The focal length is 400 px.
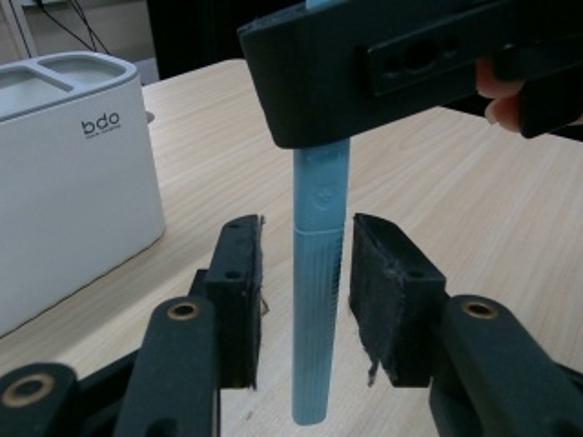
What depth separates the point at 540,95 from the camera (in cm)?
10.2

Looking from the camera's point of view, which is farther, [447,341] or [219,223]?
[219,223]

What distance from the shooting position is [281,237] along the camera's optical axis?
0.27 meters

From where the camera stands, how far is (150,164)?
230 millimetres

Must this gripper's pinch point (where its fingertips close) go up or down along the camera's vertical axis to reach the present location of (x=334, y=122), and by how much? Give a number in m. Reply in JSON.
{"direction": "up", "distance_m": 0.024}

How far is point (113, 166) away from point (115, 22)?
156.1cm

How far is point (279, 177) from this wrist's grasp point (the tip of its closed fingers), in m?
0.23

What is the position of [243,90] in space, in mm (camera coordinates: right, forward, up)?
(-63, 508, 167)

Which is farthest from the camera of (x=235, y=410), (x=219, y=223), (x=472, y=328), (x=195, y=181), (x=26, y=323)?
(x=195, y=181)

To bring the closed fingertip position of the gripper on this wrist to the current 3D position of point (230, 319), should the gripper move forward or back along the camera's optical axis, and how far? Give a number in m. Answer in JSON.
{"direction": "back", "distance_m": 0.039}

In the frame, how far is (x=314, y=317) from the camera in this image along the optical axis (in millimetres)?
103

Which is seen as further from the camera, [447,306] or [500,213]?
[500,213]

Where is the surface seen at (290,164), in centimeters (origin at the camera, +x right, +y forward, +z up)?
(-0.1, 35.4, 4.8)

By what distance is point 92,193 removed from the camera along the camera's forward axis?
0.21 m

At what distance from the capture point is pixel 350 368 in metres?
0.20

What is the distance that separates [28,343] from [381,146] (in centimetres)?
32.0

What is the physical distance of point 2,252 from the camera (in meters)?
0.18

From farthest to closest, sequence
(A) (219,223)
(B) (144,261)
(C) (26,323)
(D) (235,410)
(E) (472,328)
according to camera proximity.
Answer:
(A) (219,223) > (B) (144,261) > (C) (26,323) > (D) (235,410) > (E) (472,328)

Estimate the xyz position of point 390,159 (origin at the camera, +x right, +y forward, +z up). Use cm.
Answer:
(9.0, 36.5, 5.4)

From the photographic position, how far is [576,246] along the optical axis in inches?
10.84

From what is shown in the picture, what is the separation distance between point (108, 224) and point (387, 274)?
7.55 inches

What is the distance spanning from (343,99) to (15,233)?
0.596ft

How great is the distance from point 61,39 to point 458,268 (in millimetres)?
1591

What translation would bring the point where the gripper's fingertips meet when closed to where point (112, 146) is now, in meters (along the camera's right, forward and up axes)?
(-0.100, 0.090, 0.044)

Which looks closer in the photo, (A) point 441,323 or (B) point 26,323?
(A) point 441,323

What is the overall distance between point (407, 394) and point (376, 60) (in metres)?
0.17

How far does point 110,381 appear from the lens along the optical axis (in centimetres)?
6.4
